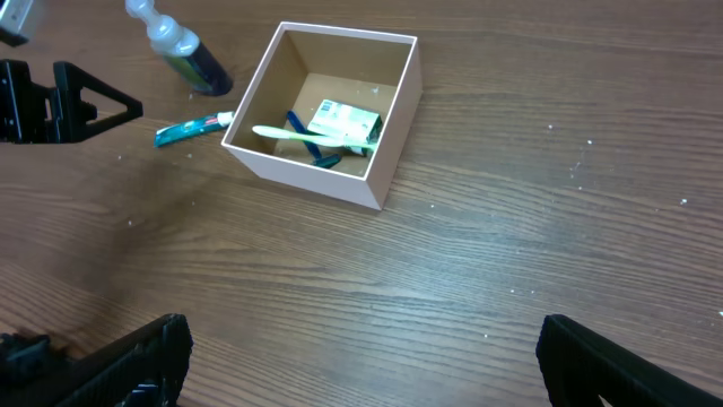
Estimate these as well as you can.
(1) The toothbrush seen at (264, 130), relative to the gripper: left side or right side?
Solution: Relative to my fingers, the toothbrush seen at (264, 130) is on my left.
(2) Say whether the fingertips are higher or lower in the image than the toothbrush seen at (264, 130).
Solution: In the image, the fingertips appear lower than the toothbrush seen at (264, 130).
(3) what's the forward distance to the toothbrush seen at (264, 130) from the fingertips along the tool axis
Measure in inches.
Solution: Along where the gripper points, the separation between its tips and the toothbrush seen at (264, 130) is 15.5 in.
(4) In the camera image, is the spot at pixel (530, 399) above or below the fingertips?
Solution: The spot at pixel (530, 399) appears below the fingertips in the camera image.
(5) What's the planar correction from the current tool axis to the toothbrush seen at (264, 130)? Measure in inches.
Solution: The sideways and vertical offset from the gripper's axis to the toothbrush seen at (264, 130) is 4.8 in to the left and 1.6 in down.
